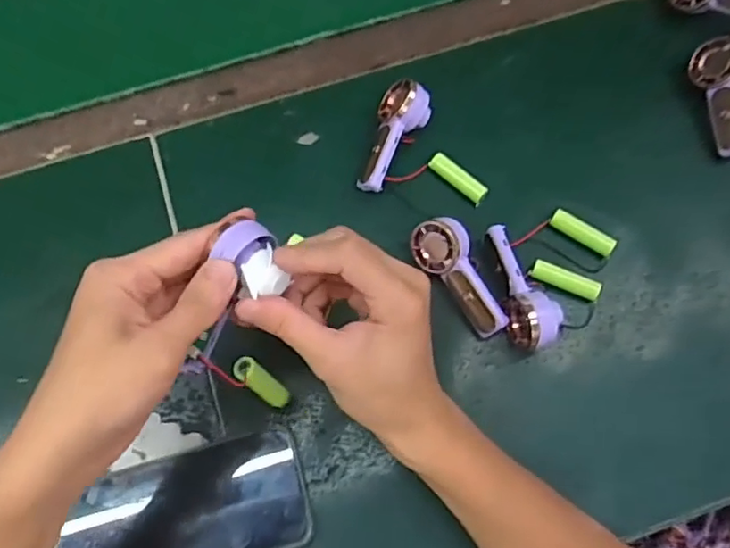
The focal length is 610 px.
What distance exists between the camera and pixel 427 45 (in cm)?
51.6

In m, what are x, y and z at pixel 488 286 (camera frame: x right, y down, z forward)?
(0.089, 0.009, 0.438)

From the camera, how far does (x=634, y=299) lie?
446mm

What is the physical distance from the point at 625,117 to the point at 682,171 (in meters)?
0.063

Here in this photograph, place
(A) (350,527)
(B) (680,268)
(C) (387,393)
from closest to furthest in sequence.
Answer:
(C) (387,393)
(A) (350,527)
(B) (680,268)

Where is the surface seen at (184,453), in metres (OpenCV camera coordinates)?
(-0.124, 0.124, 0.418)

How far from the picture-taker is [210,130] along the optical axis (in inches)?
19.51

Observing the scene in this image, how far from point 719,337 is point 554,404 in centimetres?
14.0

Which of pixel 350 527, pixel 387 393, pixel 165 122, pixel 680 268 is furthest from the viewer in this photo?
pixel 165 122

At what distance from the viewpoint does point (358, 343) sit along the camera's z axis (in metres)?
0.312

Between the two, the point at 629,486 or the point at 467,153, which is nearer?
the point at 629,486

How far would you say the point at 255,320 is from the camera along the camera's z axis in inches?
12.31

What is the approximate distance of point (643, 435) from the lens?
42.4 centimetres

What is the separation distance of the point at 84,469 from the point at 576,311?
0.332 m

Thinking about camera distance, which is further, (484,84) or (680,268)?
(484,84)

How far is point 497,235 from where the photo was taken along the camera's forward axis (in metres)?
0.444

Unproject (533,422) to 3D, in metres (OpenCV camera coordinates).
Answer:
(0.118, 0.104, 0.426)

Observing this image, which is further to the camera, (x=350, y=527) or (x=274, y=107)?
(x=274, y=107)

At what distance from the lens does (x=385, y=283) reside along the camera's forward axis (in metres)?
0.306

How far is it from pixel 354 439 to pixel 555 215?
22.2 centimetres

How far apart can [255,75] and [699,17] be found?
0.369 m

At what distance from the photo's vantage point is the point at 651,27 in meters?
0.508

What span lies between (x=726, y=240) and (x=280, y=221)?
0.343m
